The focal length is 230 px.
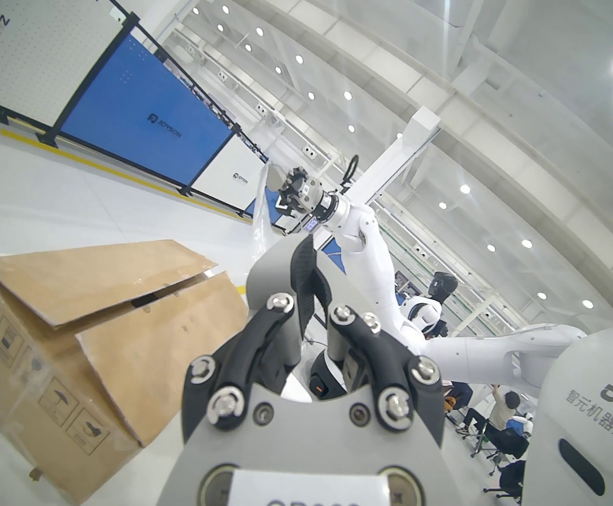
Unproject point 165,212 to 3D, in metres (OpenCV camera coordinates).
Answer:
(-1.495, -0.413, 2.271)

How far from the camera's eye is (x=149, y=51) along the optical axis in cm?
167.1

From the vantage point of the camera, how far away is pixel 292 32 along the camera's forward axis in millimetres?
5571

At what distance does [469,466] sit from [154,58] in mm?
5981

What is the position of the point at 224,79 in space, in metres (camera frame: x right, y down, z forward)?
(-2.461, -4.842, 6.146)

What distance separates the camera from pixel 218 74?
239.67 inches

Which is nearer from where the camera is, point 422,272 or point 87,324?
point 87,324

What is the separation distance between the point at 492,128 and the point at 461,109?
2.468ft

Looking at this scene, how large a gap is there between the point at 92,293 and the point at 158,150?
9.163 ft

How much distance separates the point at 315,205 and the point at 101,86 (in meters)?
2.359

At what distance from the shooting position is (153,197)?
2.329 m

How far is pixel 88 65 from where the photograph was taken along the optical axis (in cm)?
147.7

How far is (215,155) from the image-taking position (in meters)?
2.919

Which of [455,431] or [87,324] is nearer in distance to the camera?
[87,324]

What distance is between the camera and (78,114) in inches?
65.14

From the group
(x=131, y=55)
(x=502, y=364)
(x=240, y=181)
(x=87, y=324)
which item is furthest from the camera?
(x=240, y=181)

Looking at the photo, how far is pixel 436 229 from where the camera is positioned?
7.225m

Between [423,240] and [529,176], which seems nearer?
[529,176]

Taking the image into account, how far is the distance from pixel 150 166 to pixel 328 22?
5.559 metres

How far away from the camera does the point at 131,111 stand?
1.917 m

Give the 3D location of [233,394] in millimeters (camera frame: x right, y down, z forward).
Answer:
(-22, 39, 62)

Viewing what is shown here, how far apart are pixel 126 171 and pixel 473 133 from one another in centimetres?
596.2

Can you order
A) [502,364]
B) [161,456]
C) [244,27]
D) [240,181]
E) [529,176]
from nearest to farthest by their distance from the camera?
[161,456], [502,364], [240,181], [529,176], [244,27]
